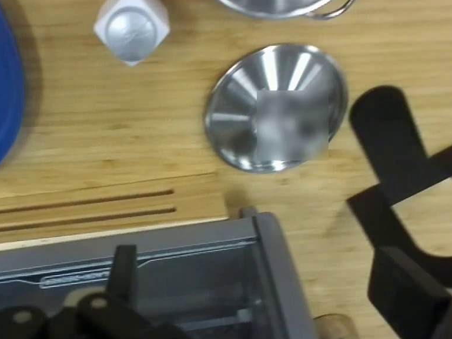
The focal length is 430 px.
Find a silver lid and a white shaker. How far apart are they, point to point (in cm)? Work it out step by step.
Silver lid: pixel (277, 101), depth ≈ 36.4 cm
White shaker: pixel (131, 28), depth ≈ 25.8 cm
Gap in the image plane ≈ 11.3 cm
Depth gap = 36.4 - 25.8 = 10.6 cm
Total distance = sqrt(gap in the image plane^2 + depth gap^2) = sqrt(11.3^2 + 10.6^2) = 15.5 cm
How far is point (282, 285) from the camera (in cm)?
30.9
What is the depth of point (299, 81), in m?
0.35
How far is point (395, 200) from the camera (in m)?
0.44
